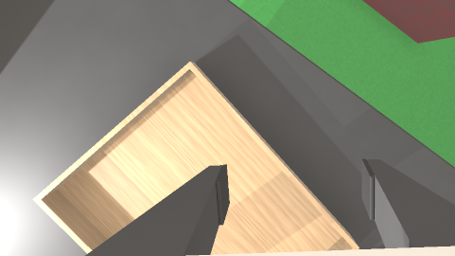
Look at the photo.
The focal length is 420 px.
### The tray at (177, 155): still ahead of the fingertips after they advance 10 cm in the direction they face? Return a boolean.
true

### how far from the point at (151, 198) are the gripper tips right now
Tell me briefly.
32.5 cm away.

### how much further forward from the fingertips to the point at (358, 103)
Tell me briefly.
30.4 cm from the fingertips.

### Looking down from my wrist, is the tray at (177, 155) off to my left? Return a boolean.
true

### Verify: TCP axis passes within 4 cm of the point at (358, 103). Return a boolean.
false

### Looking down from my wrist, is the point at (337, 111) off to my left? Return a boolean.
false

